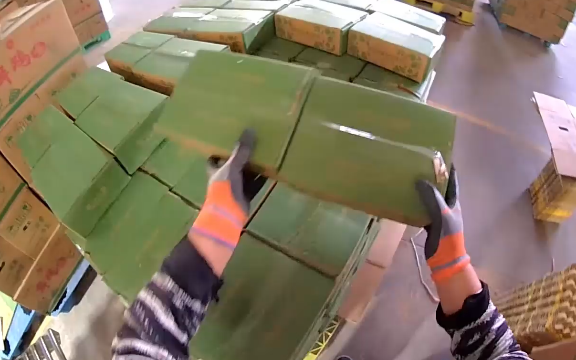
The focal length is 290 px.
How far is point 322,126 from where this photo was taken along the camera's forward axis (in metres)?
0.46

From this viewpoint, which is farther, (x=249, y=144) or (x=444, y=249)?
(x=249, y=144)

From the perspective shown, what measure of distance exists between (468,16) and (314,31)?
11.828 feet

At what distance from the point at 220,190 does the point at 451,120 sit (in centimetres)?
37.9

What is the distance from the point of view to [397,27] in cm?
75.5

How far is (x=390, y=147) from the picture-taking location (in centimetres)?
41.6

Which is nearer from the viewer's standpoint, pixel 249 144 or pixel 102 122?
pixel 249 144

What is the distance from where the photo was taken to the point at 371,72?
2.521ft

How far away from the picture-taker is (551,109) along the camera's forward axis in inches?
45.18

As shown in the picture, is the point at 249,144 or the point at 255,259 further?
the point at 255,259

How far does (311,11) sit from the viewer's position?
32.83 inches

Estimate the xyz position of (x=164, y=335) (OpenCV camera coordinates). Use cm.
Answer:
(-15.1, 19.8, 30.6)

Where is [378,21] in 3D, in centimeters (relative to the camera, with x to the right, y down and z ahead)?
(28.3, -48.1, 77.8)

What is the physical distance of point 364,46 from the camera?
75.7 centimetres

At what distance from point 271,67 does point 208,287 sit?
36.8cm

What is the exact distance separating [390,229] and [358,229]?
0.93 meters

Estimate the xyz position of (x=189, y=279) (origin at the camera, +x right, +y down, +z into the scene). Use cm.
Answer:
(-12.7, 13.3, 35.2)

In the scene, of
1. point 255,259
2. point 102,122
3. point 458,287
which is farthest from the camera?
point 102,122

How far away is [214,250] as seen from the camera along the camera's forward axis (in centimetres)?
38.2

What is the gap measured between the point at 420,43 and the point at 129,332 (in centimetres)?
90.9

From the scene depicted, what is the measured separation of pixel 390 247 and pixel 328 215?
936 mm

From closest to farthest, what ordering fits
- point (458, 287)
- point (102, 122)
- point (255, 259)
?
point (458, 287)
point (255, 259)
point (102, 122)

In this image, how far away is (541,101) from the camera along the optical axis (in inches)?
47.31
